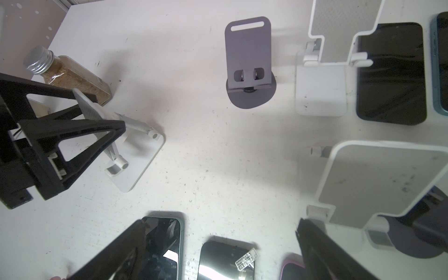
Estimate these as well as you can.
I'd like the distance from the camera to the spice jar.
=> 26.5 cm
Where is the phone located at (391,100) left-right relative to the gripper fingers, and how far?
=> right 22.6 cm
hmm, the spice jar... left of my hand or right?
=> left
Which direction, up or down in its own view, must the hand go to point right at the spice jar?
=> up
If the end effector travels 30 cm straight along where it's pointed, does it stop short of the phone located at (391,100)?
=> no
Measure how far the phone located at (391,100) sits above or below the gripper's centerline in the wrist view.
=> up 3.4 cm
